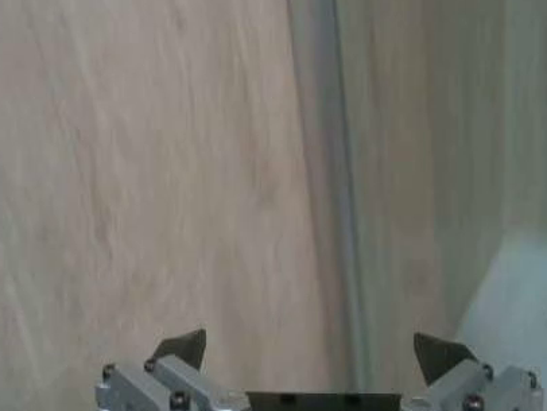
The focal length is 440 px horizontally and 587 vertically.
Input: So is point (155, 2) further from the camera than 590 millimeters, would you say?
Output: No
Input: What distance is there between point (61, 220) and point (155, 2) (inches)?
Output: Approximately 5.9 inches.
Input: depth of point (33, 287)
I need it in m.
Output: Point (33, 287) sits about 0.312 meters away.
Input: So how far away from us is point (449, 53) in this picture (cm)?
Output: Around 84.3 centimeters.
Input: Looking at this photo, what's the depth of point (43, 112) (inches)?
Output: Roughly 12.1 inches.
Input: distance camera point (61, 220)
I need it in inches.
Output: Close to 12.7 inches.
